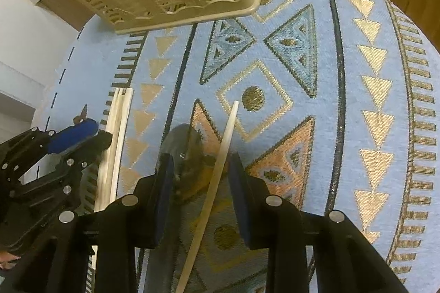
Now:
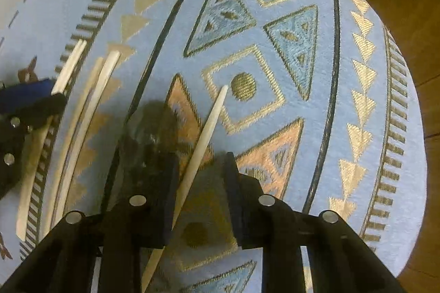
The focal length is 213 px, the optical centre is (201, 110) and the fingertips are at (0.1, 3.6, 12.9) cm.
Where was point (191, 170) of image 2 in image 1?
[215, 179]
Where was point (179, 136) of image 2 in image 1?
[204, 151]
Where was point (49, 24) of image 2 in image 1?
[92, 76]
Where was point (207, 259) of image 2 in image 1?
[238, 260]
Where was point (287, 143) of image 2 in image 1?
[301, 142]
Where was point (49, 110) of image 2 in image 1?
[97, 147]
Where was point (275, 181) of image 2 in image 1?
[294, 180]
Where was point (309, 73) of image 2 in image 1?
[313, 71]
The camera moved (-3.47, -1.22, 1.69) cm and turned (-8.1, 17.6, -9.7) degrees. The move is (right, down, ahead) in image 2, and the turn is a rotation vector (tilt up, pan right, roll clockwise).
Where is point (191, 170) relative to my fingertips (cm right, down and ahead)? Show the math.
Match in image 1: (215, 179)
Lens distortion: small
Corrected for the turn = (215, 179) rotated by (8.1, -17.6, 9.7) degrees = (140, 144)
Parallax in x = 140 - 191 = -51 px
Pixels from centre = 140 - 201 = -61 px
Depth = (focal length × move right - pixels from centre × move ahead) / parallax = (213 × (-3.47) - (-61) × 1.69) / (-51) = (-739.11 - (-103.09)) / (-51) = -636.02 / (-51) = 12.5 cm
Right of the camera ≈ -0.6 cm
Down from the camera ≈ 3.7 cm
From the fingertips = (right, down, depth) - fingertips = (-0.6, 3.7, 12.5) - (0.1, 3.6, 12.9) = (-0.7, 0.1, -0.4) cm
Would the fingertips close on that exact spot? yes
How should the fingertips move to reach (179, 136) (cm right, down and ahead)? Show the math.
Match in image 1: (204, 151)
Lens distortion: small
Corrected for the turn = (204, 151) rotated by (8.1, -17.6, 9.7) degrees = (133, 116)
Parallax in x = 133 - 179 = -46 px
Pixels from centre = 133 - 201 = -68 px
Depth = (focal length × move right - pixels from centre × move ahead) / parallax = (213 × (-3.47) - (-68) × 1.69) / (-46) = (-739.11 - (-114.92)) / (-46) = -624.19 / (-46) = 13.6 cm
Right of the camera = (x - centre x) × depth / focal length = (179 - 201) × 13.6 / 213 = -1.4 cm
Down from the camera = (y - centre y) × depth / focal length = (136 - 110) × 13.6 / 213 = 1.7 cm
From the fingertips = (right, down, depth) - fingertips = (-1.4, 1.7, 13.6) - (0.1, 3.6, 12.9) = (-1.5, -1.9, 0.7) cm
Would the fingertips close on that exact spot? maybe
